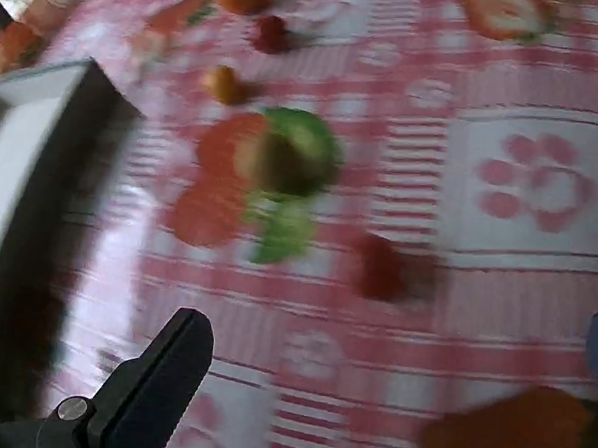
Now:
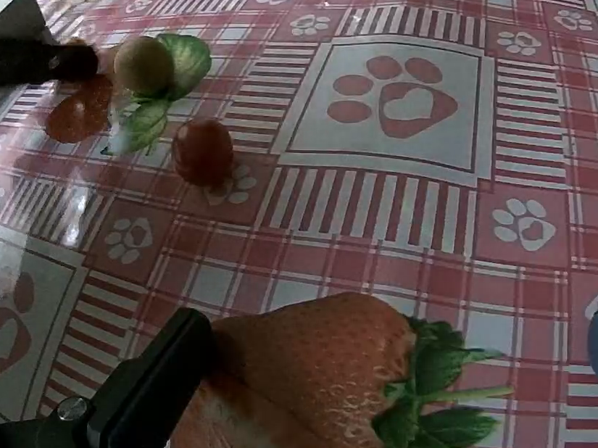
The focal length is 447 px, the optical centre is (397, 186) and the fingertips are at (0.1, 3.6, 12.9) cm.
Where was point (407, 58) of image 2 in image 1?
[540, 135]
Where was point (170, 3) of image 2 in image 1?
[261, 66]
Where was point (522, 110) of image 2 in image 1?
out of view
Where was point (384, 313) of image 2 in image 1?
[566, 401]
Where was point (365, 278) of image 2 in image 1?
[546, 372]
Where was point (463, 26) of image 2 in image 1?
[581, 87]
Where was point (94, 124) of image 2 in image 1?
[227, 224]
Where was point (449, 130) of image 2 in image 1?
[594, 217]
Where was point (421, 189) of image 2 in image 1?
[580, 282]
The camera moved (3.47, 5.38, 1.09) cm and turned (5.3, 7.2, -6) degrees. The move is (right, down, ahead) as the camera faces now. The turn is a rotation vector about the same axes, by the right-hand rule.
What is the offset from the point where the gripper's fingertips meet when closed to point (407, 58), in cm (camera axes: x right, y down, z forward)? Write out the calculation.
In image 1: (540, 135)
Lens distortion: small
Without the rotation = (540, 135) rotated by (-5.3, -7.2, 6) degrees = (482, 189)
Shift in y = 189 - 58 = 131 px
Pixels from centre = 189 - 186 = 3 px
Depth = (focal length · move down - pixels from centre · move ahead) / shift = (447 · 5.38 - 3 · 1.09) / 131 = (2404.86 - 3.27) / 131 = 2401.59 / 131 = 18.3 cm
Right of the camera ≈ 0.4 cm
Down from the camera ≈ -5.4 cm
From the fingertips = (right, down, depth) - fingertips = (0.4, -5.4, 18.3) - (0.1, 3.6, 12.9) = (0.3, -9.0, 5.4) cm
Is that point where the fingertips would close? no
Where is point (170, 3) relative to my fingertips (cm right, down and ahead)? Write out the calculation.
In image 1: (261, 66)
Lens distortion: too large to triangulate
Depth by eye ≈ 22.8 cm
Right of the camera ≈ -13.7 cm
Down from the camera ≈ -11.0 cm
From the fingertips = (right, down, depth) - fingertips = (-13.7, -11.0, 22.8) - (0.1, 3.6, 12.9) = (-13.8, -14.6, 9.9) cm
Is that point where the fingertips would close? no
